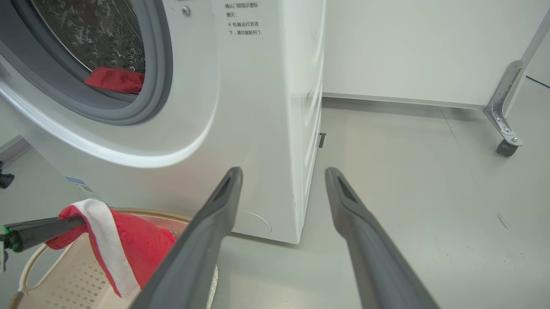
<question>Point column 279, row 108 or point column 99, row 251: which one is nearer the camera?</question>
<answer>Point column 279, row 108, by the look of it.</answer>
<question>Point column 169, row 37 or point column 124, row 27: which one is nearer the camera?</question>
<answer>Point column 169, row 37, by the look of it.</answer>
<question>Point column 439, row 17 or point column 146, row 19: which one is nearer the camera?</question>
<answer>Point column 146, row 19, by the look of it.</answer>
